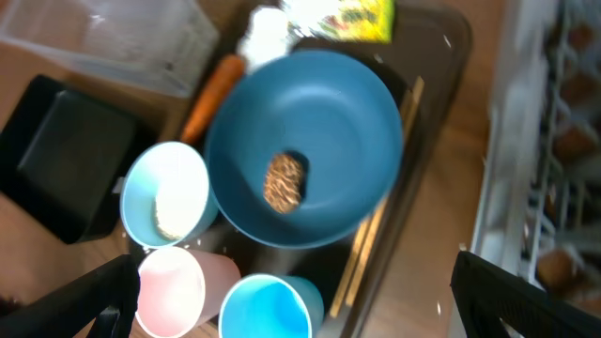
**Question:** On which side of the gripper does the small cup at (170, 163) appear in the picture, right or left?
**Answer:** Left.

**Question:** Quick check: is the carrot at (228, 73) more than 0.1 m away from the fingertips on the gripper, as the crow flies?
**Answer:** Yes.

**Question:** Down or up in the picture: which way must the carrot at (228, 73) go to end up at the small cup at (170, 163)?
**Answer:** Down.

